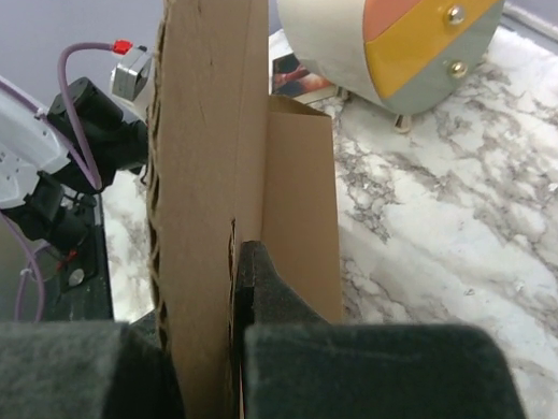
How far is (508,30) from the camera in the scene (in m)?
0.619

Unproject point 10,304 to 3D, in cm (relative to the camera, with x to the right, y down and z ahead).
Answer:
(-45.8, 16.2, 70.1)

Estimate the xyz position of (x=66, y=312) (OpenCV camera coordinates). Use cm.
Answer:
(-32.8, 15.8, 64.1)

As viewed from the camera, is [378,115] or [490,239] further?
[378,115]

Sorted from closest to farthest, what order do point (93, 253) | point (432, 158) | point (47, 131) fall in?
point (47, 131)
point (432, 158)
point (93, 253)

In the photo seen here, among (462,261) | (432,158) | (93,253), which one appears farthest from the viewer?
(93,253)

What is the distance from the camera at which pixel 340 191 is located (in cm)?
57.1

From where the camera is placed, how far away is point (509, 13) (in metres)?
0.635

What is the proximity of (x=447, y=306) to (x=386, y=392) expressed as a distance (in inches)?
17.60

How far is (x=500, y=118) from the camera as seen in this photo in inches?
21.23

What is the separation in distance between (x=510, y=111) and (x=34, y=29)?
78.7 cm

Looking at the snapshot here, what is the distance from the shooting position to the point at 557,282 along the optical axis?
41.5 cm

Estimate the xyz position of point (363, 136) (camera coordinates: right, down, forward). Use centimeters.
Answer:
(12.1, -10.4, 60.7)

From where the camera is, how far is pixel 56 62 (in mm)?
784

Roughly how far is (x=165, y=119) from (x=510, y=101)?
0.589 m

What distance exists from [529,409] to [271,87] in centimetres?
57.4

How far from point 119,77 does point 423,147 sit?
0.381 m

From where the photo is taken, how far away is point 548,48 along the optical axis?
1.883ft

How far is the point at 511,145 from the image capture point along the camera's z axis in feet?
1.681

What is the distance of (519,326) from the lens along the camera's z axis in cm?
40.6

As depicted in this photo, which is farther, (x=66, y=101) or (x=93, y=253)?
(x=93, y=253)

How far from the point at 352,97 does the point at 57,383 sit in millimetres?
672

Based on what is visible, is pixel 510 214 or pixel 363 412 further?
pixel 510 214
